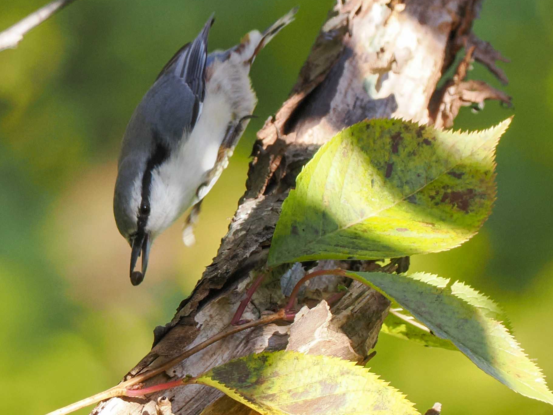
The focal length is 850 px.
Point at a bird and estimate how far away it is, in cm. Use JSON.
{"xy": [183, 137], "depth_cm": 34.6}
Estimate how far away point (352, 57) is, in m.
0.289
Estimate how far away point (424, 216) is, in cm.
20.8
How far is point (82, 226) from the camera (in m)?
0.385
